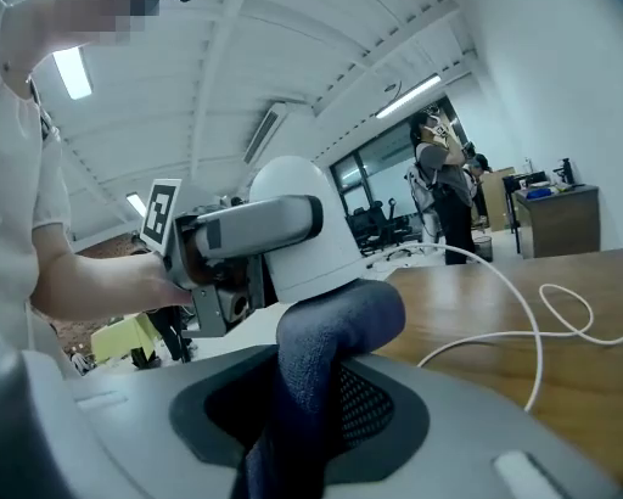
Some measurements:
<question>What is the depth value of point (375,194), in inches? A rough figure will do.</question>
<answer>Roughly 172 inches.</answer>
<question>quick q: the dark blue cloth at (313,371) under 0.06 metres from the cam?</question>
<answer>No.</answer>
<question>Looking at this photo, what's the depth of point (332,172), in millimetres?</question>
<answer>Around 5145 millimetres.</answer>
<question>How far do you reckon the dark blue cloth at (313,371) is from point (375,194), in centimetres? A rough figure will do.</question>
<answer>Roughly 478 centimetres in a straight line.</answer>
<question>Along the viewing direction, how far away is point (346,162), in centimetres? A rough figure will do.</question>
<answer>Roughly 473 centimetres from the viewpoint.</answer>
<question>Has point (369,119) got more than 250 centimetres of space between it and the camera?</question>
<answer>Yes.</answer>
